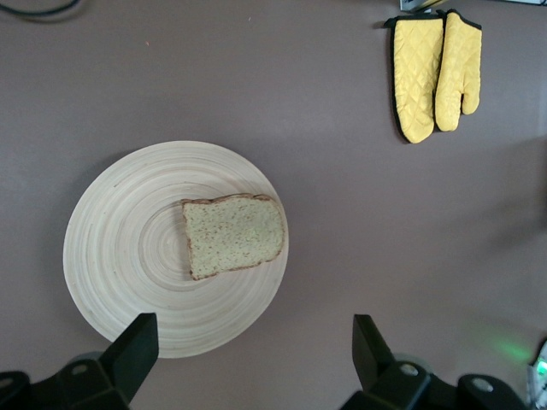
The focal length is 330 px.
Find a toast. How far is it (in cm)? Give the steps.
Position in the image: (233, 235)
Opposite edges: (187, 240), (285, 226)
Size in the image = √((285 - 187)² + (240 - 226)²) = 99 px
Actual size ≈ 14.6 cm
Depth = focal length × actual size / size in the image = 330 × 14.6 / 99 = 48.7 cm
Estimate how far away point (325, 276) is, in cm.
61.0
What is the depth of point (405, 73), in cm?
62.0
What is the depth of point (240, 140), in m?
0.51
